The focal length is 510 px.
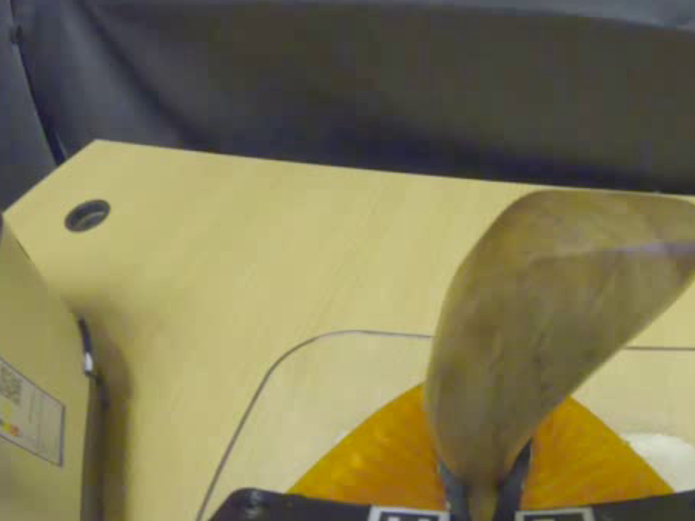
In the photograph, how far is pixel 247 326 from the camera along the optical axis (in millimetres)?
350

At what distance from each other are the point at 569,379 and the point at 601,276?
0.87 inches

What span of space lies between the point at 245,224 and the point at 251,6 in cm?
26.8

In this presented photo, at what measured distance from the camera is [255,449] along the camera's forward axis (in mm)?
268

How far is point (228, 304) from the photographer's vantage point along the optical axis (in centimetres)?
36.9

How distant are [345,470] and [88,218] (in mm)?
501

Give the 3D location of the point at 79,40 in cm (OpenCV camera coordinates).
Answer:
(-45.6, -36.3, 66.0)

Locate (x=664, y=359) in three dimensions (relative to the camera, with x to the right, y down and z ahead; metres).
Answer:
(0.192, 0.077, 0.268)

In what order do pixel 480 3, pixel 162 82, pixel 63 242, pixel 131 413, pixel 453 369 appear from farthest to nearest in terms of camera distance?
pixel 162 82 > pixel 63 242 > pixel 480 3 > pixel 131 413 > pixel 453 369

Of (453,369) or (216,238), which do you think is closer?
(453,369)

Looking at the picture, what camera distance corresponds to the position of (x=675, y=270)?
6.5 cm

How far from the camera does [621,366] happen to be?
0.274 metres

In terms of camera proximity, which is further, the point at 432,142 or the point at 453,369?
the point at 432,142

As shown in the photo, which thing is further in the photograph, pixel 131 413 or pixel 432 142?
pixel 432 142

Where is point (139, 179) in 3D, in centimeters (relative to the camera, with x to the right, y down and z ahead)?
(-25.0, -9.8, 55.8)

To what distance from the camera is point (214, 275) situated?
0.398 m

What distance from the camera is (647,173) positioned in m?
0.430

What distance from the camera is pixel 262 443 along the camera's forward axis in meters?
0.271

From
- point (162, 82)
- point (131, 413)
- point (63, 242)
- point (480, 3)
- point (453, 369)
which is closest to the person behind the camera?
point (453, 369)

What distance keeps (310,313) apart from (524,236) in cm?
28.4

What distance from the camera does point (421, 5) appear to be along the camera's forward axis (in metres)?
0.399

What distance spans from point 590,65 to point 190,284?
0.396m

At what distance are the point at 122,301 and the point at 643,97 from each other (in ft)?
1.603
